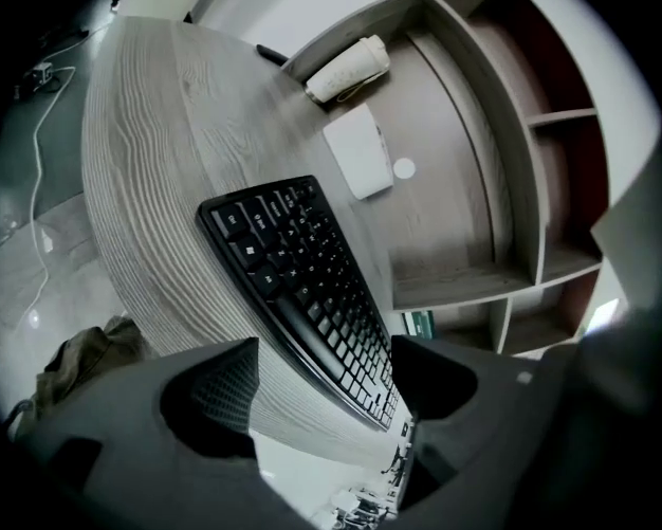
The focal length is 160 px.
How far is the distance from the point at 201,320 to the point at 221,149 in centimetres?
13.8

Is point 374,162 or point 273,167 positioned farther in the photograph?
point 374,162

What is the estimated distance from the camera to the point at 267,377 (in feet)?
0.348

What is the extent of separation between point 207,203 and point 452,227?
45.3cm

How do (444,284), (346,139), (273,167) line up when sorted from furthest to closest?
(444,284) > (346,139) > (273,167)

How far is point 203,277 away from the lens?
87mm

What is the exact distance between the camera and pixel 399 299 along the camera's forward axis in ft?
1.288

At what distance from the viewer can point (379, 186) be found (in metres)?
0.292

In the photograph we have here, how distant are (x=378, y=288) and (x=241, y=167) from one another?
0.987ft

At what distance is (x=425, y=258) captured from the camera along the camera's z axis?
39.8 centimetres

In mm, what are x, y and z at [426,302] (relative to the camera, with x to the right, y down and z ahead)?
(225, 88, 339)

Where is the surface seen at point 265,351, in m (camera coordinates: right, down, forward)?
(-0.051, 0.069, 0.112)

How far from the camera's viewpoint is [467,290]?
11.64 inches

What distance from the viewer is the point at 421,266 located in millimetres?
412

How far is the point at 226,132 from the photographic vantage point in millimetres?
108

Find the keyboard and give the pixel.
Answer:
[308,269]

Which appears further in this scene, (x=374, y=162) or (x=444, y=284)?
(x=444, y=284)

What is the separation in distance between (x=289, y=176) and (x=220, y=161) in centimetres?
8.1
